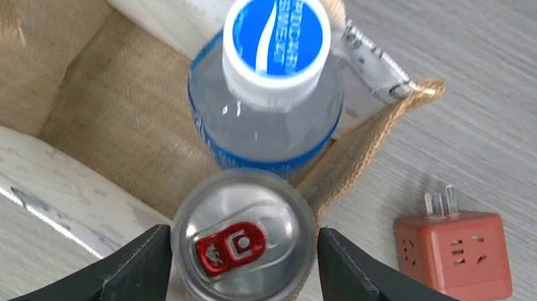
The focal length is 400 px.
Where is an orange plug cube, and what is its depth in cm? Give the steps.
Position in the image: (453, 252)
Opposite edges: (397, 254), (504, 238)
Size in the image = √((504 - 397)² + (254 - 238)²) = 108 px
Actual size ≈ 7.1 cm
Distance = focal length · actual size / size in the image = 400 · 7.1 / 108 = 26.3 cm
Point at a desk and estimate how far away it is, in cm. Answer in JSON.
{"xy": [493, 69], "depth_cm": 31.3}
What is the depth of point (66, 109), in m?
0.303
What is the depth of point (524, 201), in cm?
31.2
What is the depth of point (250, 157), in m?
0.148
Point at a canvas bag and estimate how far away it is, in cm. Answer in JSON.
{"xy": [113, 84], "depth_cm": 30.5}
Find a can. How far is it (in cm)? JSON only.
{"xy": [242, 243], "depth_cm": 13.8}
